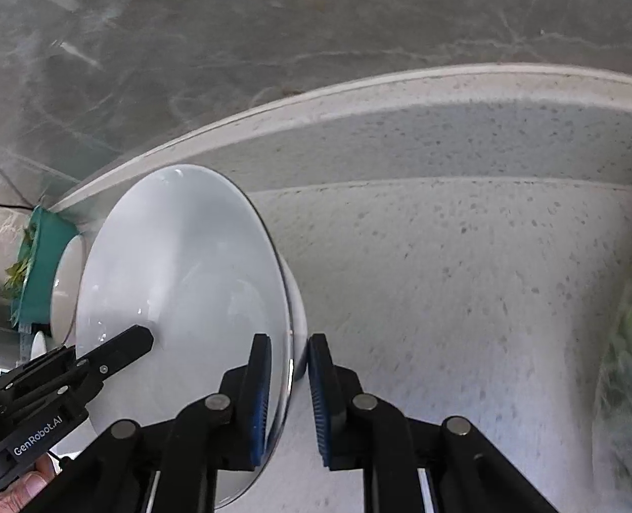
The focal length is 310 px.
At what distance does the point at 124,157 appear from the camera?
0.757 ft

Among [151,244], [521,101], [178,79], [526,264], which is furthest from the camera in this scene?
[151,244]

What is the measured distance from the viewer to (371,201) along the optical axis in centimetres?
17.0

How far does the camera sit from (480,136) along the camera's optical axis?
116mm

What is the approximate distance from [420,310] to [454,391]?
0.138 feet

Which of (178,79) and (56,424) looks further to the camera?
(178,79)

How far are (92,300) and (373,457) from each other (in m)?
0.193

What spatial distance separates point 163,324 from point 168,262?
41 mm

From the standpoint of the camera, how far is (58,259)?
340 millimetres

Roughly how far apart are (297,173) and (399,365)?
0.404 ft

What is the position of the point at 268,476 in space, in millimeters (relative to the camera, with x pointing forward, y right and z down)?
(148, -25, 129)

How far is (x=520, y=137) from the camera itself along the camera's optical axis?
109mm

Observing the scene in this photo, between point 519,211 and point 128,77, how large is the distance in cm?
22.1

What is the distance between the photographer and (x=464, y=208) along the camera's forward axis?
14.2cm

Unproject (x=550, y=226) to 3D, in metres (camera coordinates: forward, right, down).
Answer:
(0.116, 0.112, -0.015)

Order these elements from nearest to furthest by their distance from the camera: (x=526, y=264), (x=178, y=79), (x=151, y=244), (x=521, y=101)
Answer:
1. (x=521, y=101)
2. (x=526, y=264)
3. (x=178, y=79)
4. (x=151, y=244)

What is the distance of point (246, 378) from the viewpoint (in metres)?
0.086

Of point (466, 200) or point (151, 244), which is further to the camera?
point (151, 244)

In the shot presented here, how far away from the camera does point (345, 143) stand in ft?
0.486

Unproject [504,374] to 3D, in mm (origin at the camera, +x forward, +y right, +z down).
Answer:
(111, 84, 50)

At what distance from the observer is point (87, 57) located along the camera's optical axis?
0.367ft

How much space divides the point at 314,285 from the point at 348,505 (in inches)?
4.88
